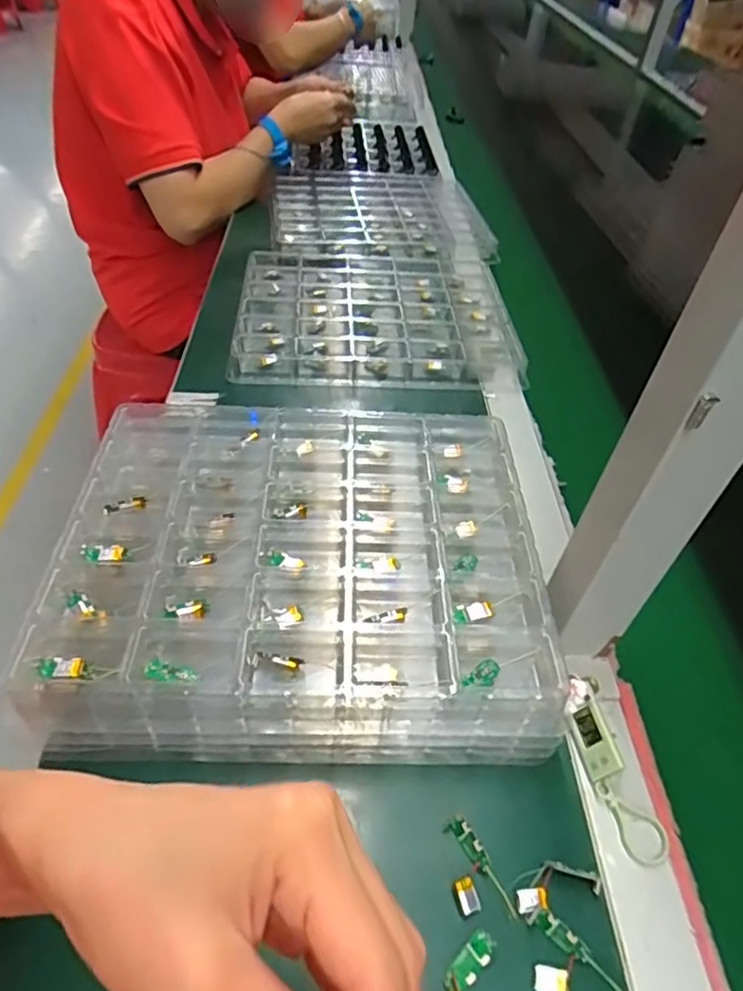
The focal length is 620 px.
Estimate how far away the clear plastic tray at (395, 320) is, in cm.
71.1
